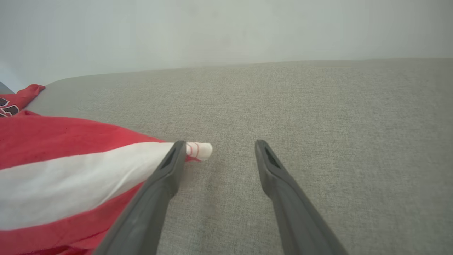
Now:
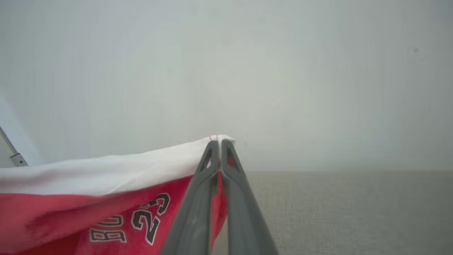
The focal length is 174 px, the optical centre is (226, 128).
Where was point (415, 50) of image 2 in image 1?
out of view
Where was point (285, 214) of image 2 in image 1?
[305, 111]
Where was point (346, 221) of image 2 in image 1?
[386, 119]
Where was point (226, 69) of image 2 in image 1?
out of view
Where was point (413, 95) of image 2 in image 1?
out of view
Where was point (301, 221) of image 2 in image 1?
[327, 119]
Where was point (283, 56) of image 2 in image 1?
out of view
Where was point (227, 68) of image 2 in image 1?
out of view
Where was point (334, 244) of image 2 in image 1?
[371, 143]
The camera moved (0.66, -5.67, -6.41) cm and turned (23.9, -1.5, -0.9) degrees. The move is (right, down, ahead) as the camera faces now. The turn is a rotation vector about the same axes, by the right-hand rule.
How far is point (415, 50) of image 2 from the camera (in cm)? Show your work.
Match in image 1: out of view, so can't triangulate
Estimated depth ≈ 30.6 cm
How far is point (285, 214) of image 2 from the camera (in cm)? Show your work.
Match in image 1: (305, 111)
Lens distortion: small
Corrected for the turn = (305, 111) rotated by (-23.9, 1.5, 0.9) degrees = (314, 187)
Disparity in x = 314 − 285 = 29 px
Pixels from centre = 314 − 226 = 88 px
Depth = (focal length × move right − pixels from centre × move ahead) / disparity = (174 × 0.66 − 88 × (-6.41)) / 29 = (114.84 − (-564.08)) / 29 = 678.92 / 29 = 23.4 cm
